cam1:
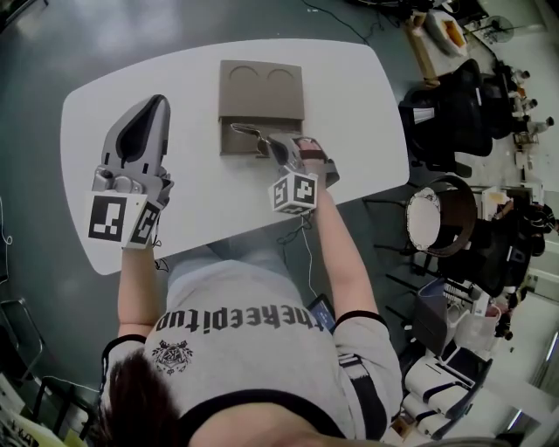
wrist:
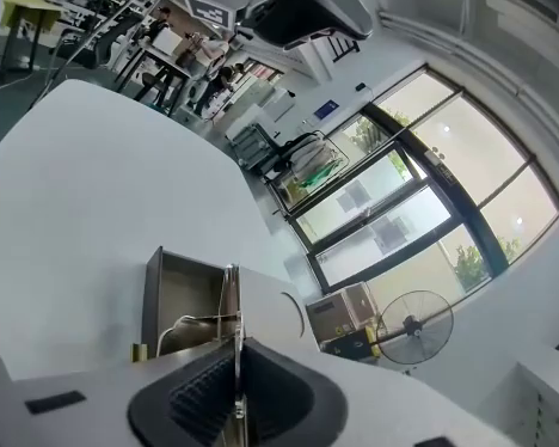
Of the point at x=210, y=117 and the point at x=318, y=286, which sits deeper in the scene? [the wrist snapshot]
point at x=210, y=117
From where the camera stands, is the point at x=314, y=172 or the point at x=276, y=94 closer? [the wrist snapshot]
point at x=314, y=172
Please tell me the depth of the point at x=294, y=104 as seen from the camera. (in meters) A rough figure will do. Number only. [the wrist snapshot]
3.9
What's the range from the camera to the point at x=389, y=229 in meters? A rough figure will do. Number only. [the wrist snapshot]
2.7
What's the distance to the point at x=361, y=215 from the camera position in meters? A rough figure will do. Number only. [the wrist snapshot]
3.0
